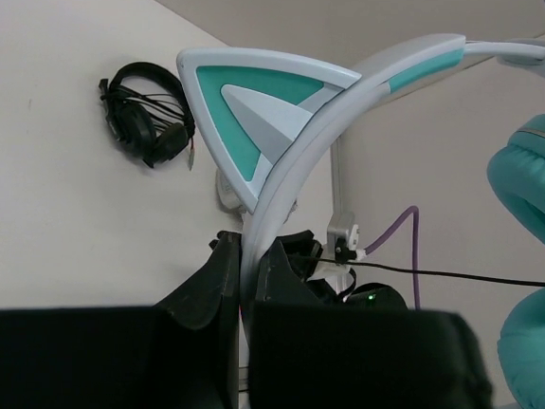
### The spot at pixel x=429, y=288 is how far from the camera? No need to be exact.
87 cm.

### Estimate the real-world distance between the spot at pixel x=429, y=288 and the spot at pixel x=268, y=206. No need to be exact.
86 cm.

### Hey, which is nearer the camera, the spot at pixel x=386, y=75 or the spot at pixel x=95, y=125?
The spot at pixel x=386, y=75.

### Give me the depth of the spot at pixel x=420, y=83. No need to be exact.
101 cm.

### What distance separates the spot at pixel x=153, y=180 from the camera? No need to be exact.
65 cm.

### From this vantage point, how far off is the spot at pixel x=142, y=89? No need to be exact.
67 cm.

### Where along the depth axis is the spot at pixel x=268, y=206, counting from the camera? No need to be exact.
12 cm.

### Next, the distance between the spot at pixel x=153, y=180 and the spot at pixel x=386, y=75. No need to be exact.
60 cm.

